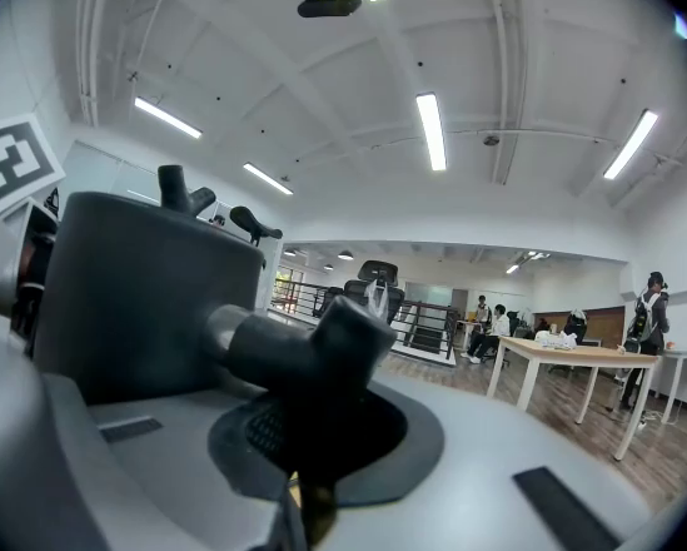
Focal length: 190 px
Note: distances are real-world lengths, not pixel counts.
<question>What is the direct line distance between pixel <398, 234> and pixel <439, 162>? No need to be exact.</question>
<answer>195 centimeters.</answer>
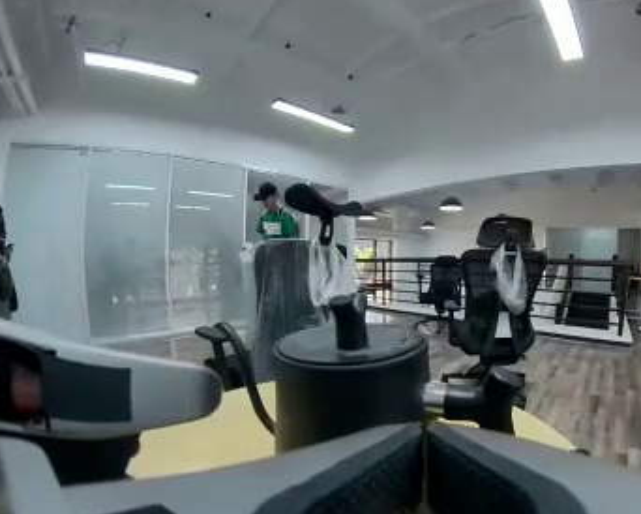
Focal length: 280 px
<question>What is the direct line distance between pixel <175, 316> and pixel <186, 449>? No need to be exact.</question>
<answer>487 centimeters.</answer>
